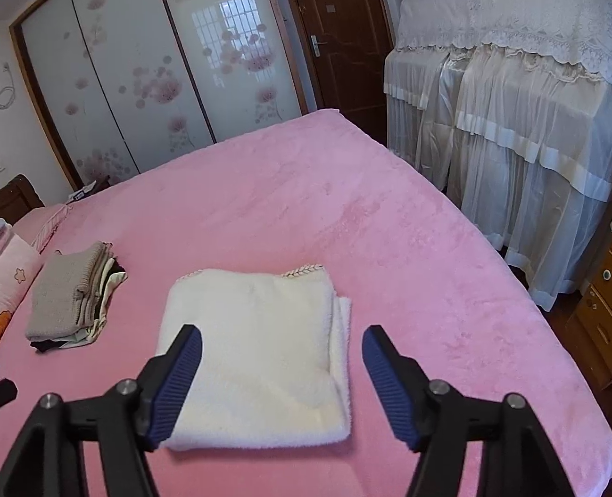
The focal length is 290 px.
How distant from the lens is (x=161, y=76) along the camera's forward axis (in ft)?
5.34

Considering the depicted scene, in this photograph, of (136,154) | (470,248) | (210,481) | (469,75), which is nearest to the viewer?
(210,481)

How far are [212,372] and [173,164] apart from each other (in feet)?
4.33

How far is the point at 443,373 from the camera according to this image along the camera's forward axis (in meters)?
0.33

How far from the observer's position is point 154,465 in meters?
0.27

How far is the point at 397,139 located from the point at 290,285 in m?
1.60

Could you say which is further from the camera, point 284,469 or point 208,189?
point 208,189

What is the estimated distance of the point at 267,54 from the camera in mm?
1698

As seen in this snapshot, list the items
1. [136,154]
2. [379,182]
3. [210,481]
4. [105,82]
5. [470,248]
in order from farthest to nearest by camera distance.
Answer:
[136,154]
[105,82]
[379,182]
[470,248]
[210,481]

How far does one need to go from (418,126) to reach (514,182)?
73.7 cm

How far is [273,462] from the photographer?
10.92 inches

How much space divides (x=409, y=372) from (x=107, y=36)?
8.219 feet

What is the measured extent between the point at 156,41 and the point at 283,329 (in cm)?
216.2

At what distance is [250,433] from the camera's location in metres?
0.28

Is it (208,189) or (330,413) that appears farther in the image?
(208,189)

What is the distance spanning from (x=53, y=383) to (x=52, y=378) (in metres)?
0.02

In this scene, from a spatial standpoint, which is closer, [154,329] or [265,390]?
[265,390]

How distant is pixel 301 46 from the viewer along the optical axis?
2.15 meters

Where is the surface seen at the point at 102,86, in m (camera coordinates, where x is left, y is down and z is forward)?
(1.528, -1.265, 1.538)

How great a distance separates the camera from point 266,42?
163.9 centimetres

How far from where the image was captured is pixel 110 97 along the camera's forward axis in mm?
1612

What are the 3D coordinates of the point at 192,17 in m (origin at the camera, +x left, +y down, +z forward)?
(0.746, -1.626, 1.407)

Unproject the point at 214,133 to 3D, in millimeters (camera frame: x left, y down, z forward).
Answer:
(679, -880, 1992)
